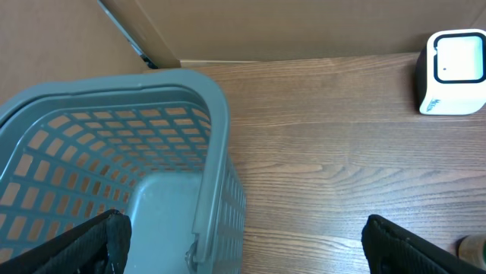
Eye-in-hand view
the grey basket at 110,148 distance (gripper tips) (inches) = 14.8
